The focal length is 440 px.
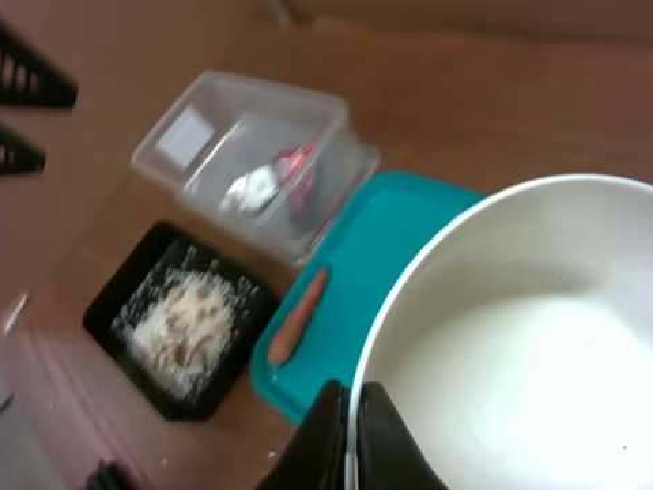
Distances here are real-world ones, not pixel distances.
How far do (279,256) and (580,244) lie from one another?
1.582 ft

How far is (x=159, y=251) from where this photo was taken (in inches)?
26.95

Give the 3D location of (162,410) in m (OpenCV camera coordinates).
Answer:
(-0.191, 0.193, 0.527)

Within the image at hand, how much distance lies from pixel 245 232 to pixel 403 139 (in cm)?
25.0

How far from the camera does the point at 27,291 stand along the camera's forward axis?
80.9cm

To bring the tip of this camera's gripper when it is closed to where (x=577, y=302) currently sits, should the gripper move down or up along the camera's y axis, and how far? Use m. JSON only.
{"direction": "up", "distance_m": 0.019}

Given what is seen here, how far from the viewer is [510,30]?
593 mm

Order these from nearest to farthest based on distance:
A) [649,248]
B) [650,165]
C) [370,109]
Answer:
[649,248], [650,165], [370,109]

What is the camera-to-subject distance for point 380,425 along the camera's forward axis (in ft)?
0.23

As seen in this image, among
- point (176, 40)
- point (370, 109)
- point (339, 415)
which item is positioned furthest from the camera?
point (176, 40)

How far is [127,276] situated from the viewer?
0.67 m

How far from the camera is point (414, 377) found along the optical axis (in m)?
0.11

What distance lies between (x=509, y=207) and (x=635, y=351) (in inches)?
2.19

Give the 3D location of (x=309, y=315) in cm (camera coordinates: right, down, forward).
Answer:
(-1.8, 7.9, 50.0)

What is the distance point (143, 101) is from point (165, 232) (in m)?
0.29

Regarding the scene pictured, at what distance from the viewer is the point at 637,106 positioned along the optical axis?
45.7cm

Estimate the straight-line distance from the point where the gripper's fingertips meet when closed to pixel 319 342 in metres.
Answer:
0.40

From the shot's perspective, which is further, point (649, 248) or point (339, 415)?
point (649, 248)

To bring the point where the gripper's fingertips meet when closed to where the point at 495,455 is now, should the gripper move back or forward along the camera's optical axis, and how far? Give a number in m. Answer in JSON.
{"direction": "forward", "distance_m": 0.018}

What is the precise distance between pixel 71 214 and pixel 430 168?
0.64 meters

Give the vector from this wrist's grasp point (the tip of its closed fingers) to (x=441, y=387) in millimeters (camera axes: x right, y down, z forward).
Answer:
(25, 3, 20)

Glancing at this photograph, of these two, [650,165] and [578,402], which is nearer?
[578,402]

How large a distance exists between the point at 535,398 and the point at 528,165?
0.43 metres

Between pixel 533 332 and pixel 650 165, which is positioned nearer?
pixel 533 332

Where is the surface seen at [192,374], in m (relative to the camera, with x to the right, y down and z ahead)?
(-0.162, 0.158, 0.546)

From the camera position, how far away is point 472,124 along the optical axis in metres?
0.55

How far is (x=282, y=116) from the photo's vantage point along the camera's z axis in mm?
649
